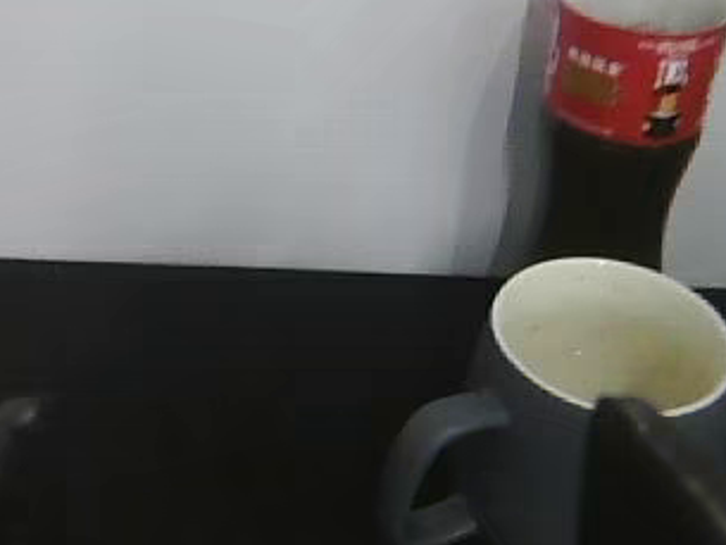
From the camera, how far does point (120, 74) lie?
48.0 cm

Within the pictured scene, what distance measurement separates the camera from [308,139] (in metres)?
0.501

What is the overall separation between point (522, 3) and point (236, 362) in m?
0.186

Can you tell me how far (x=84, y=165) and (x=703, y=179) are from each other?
0.885 ft

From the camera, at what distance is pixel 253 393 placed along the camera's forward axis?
462mm

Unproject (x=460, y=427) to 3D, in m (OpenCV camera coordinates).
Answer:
(0.029, 0.046, 0.361)

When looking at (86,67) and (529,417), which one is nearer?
(529,417)

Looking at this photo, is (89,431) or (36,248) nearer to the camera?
(89,431)

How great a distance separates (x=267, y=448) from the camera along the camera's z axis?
439 mm

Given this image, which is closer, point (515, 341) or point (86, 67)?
point (515, 341)

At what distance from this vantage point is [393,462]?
377 mm

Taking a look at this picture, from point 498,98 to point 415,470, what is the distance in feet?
0.614

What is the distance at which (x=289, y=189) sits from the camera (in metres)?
0.515

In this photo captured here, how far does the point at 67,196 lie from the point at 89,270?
35 mm

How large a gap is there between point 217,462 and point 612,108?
0.193 m

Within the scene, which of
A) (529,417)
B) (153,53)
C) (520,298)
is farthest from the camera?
(153,53)

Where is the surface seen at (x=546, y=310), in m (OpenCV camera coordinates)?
(0.062, 0.013, 0.408)

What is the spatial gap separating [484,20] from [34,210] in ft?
0.705

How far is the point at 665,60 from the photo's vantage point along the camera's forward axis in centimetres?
41.5

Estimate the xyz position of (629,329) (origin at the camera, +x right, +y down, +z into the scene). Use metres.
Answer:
(0.089, 0.019, 0.400)

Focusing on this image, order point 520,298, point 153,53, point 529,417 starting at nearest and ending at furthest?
1. point 529,417
2. point 520,298
3. point 153,53

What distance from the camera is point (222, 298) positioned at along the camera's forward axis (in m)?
0.513

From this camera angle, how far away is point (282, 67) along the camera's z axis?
18.92 inches
